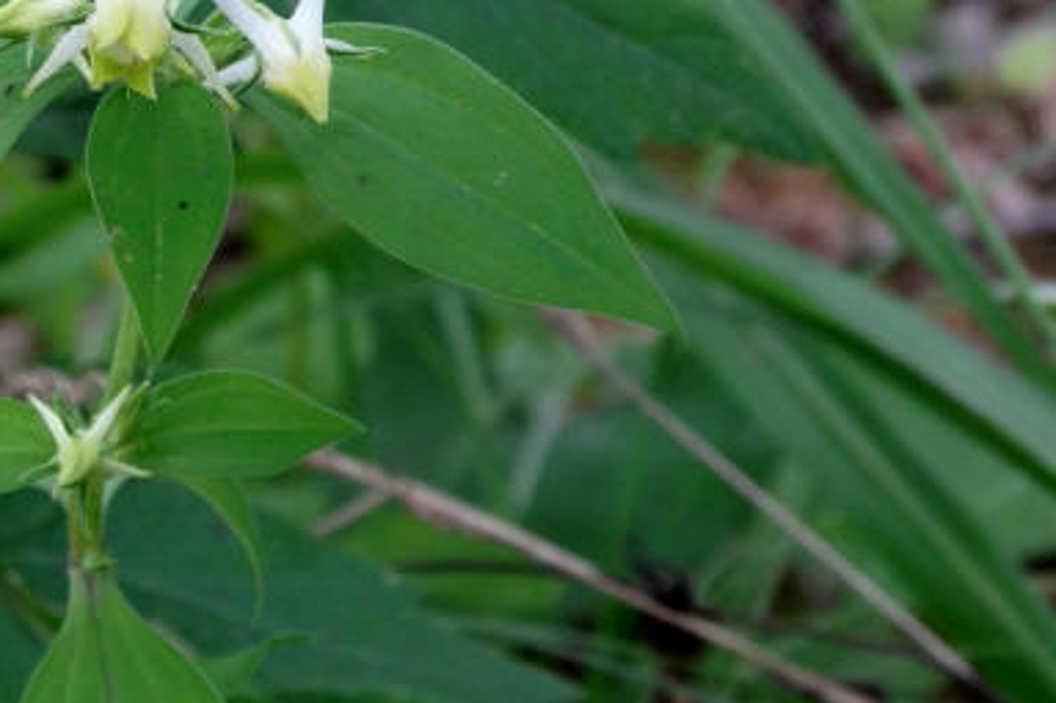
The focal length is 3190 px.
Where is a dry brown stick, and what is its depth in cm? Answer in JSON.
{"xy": [767, 503], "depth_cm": 51.4}
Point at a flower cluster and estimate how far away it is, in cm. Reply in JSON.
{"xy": [155, 12], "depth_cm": 32.2}
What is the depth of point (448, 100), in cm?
33.6
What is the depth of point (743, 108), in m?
0.446
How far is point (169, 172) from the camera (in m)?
0.335
